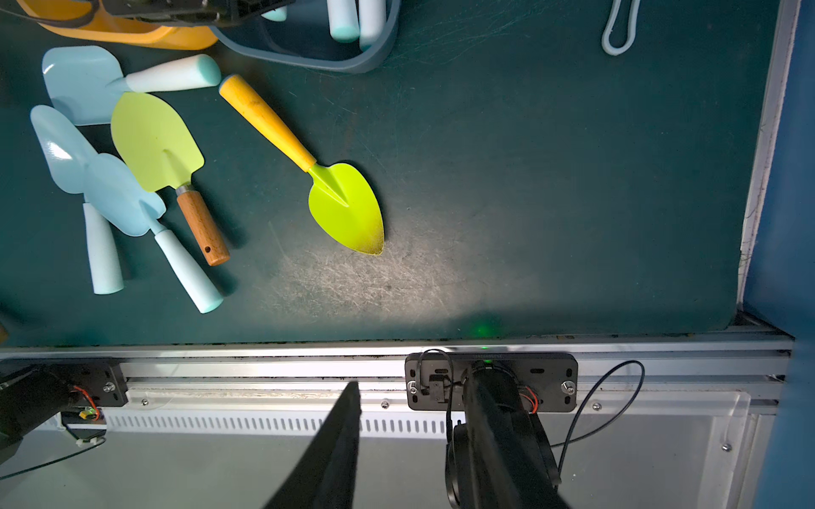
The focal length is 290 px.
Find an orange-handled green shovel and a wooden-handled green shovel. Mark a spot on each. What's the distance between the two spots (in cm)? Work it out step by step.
Orange-handled green shovel: at (344, 206), depth ≈ 31.3 cm
Wooden-handled green shovel: at (159, 145), depth ≈ 31.4 cm
Difference in the image plane ≈ 21.3 cm
Depth difference = 31.4 - 31.3 = 0.1 cm
Distance = √(difference in the image plane² + depth difference²) = √(21.3² + 0.1²) = 21.3 cm
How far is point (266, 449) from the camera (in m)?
0.413
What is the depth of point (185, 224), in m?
0.339
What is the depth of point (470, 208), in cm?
30.6
